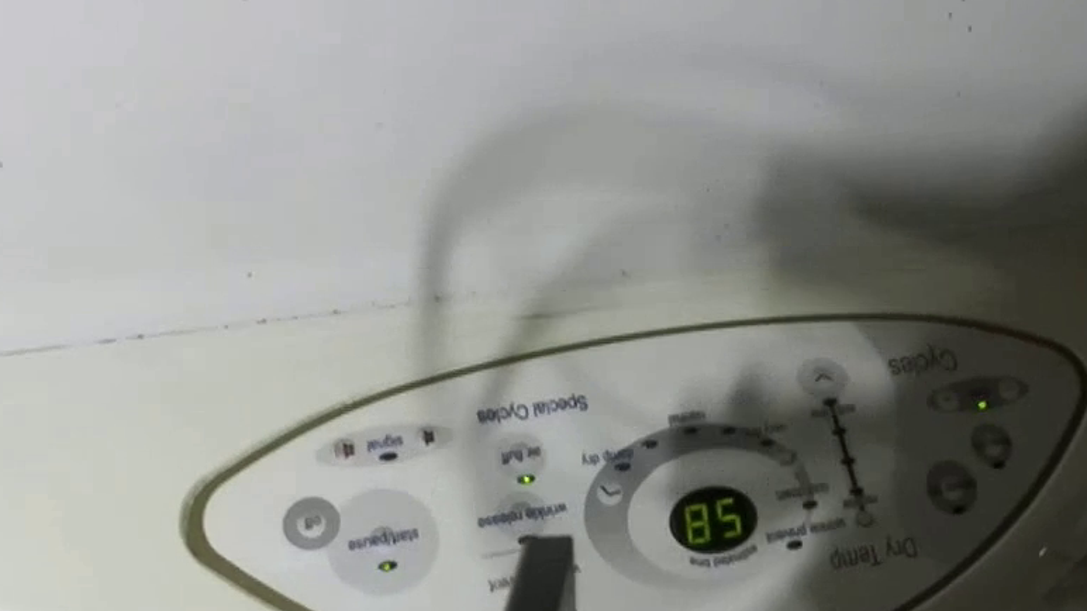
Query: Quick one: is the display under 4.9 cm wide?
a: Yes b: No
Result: a
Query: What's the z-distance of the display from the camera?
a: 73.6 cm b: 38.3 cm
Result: b
